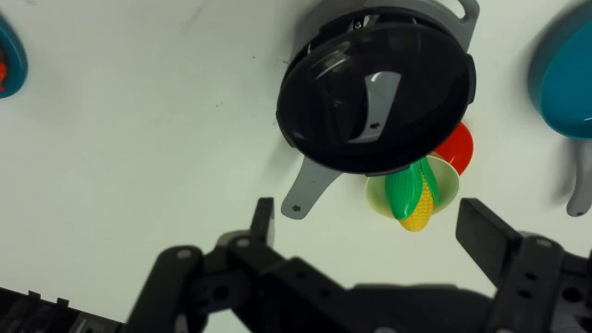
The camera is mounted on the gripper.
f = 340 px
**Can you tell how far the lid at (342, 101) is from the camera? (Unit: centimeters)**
Around 19.5 centimeters.

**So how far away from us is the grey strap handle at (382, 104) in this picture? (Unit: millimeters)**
The camera is 190 millimeters from the grey strap handle at (382, 104).

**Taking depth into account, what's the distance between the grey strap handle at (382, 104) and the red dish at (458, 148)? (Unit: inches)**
They're about 5.7 inches apart.

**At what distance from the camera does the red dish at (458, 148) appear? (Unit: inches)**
The red dish at (458, 148) sits about 11.8 inches away.

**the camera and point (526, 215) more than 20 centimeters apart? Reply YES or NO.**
YES.

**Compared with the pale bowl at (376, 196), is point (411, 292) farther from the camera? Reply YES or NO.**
NO.

